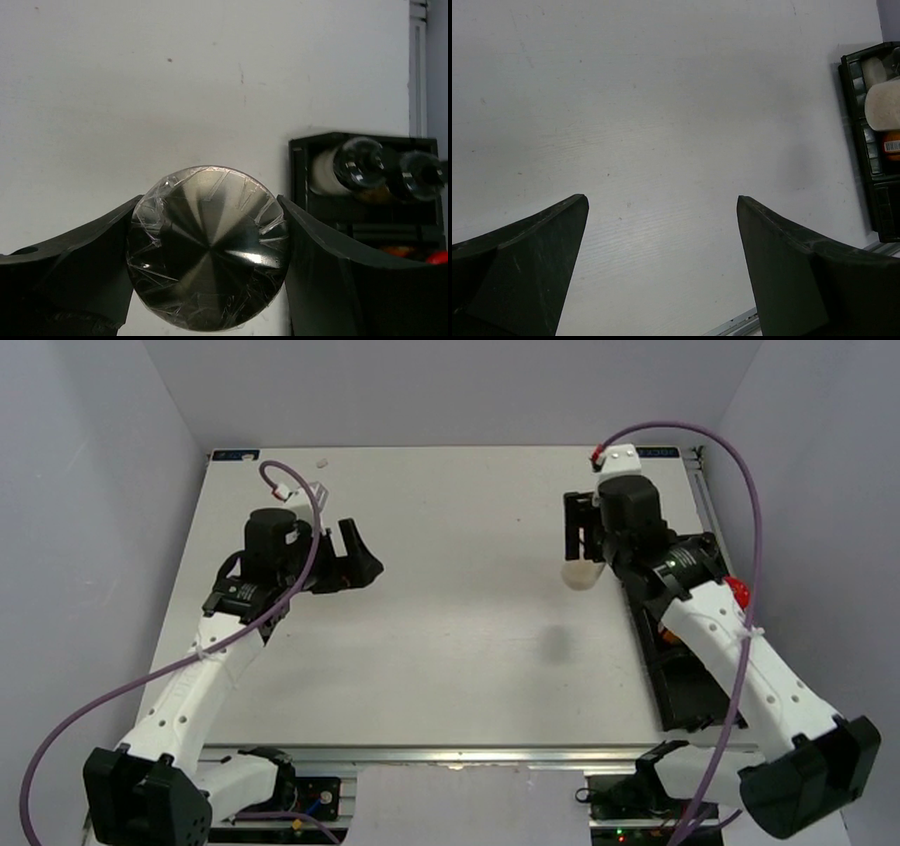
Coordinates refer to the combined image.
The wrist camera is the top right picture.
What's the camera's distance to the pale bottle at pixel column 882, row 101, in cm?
33.2 cm
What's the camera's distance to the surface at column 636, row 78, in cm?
35.3 cm
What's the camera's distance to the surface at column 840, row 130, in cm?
52.7 cm
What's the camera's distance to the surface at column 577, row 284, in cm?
31.1 cm
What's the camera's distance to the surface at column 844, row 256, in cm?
6.8 cm
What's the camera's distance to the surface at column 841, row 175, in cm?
52.2 cm
